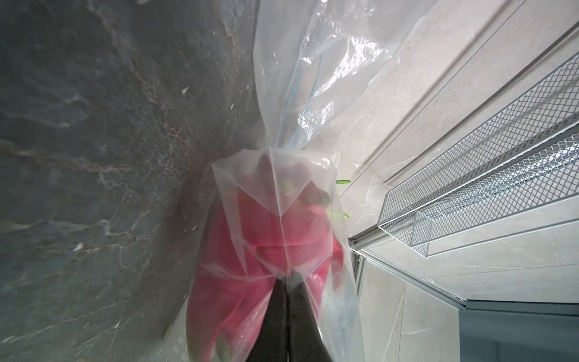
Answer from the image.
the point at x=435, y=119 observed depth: 36.8 cm
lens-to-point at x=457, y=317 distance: 86.3 cm
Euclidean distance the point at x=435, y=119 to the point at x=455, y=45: 11.8 cm
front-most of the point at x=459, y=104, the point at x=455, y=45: the point at x=455, y=45
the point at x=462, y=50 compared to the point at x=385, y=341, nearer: the point at x=462, y=50
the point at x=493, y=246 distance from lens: 54.1 cm
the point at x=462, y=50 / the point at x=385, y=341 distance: 92.0 cm
